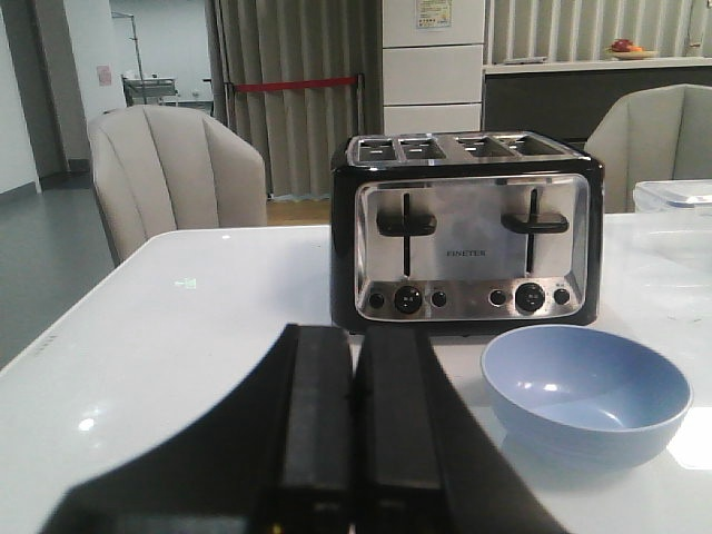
how far away is the spot at pixel <11, 442> from the camera in this shot
=> Roughly 419 millimeters from the viewpoint.
Distance from the spot at pixel <670, 206> to the spot at pixel <504, 141>?
=> Straight line: 256 millimeters.
Assess if the spot at pixel <139, 189> is at a larger distance from the camera than the spot at pixel <293, 266>. (yes/no)
=> Yes.
What depth does the camera see the spot at pixel <138, 275> at?
=> I'd say 748 millimeters.
Am I right that the spot at pixel <504, 141> is closer to the camera than the spot at pixel <139, 187>, or not? (yes/no)
=> Yes.
